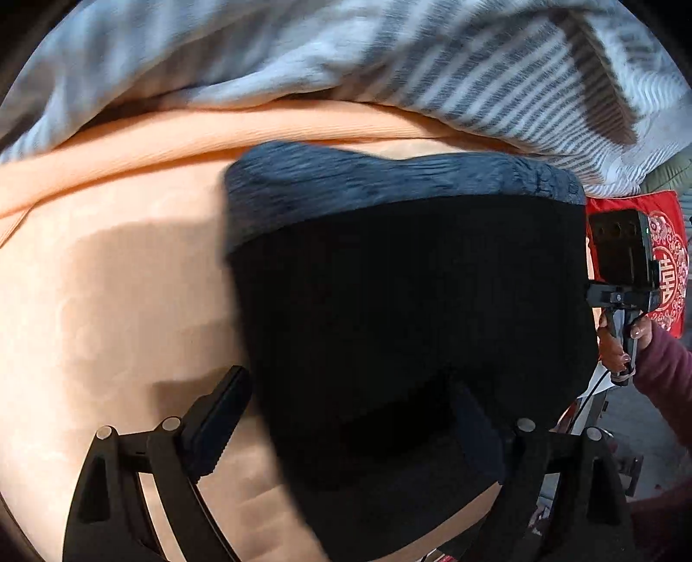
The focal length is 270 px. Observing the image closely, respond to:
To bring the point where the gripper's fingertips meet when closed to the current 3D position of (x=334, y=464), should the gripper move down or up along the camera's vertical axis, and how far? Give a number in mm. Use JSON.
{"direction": "down", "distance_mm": 40}

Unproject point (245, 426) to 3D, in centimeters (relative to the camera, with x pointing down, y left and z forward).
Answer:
(6.0, 4.6, 10.3)

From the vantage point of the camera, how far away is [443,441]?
10.4 cm

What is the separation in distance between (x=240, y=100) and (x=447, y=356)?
14.7 centimetres

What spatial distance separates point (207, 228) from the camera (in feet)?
0.324

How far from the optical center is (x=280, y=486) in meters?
0.107

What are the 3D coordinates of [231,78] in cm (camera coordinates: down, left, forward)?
(-9.8, 5.3, 8.2)

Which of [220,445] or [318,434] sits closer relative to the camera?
[220,445]

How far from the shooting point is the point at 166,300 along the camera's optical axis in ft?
0.302

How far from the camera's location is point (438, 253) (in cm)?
10.6

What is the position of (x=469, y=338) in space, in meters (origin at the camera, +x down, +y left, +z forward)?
(0.020, -0.053, 0.107)

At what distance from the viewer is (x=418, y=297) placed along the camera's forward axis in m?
0.104

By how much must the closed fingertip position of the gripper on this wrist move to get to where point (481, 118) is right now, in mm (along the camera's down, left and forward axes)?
(-156, -93, 7)

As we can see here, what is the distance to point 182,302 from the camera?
9.6 centimetres

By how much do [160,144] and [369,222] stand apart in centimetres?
10.1

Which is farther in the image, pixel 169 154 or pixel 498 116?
pixel 498 116

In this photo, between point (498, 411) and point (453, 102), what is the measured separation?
0.170 metres

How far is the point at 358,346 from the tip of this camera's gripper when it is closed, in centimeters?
3.4

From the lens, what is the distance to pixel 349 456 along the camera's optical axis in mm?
100

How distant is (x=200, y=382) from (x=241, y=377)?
0.023m

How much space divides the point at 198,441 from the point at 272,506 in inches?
3.14

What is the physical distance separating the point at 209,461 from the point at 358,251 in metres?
0.092

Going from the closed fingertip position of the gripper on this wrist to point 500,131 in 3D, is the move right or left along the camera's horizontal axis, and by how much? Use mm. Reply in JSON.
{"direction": "right", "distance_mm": 116}

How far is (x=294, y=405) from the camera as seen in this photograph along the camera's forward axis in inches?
3.90
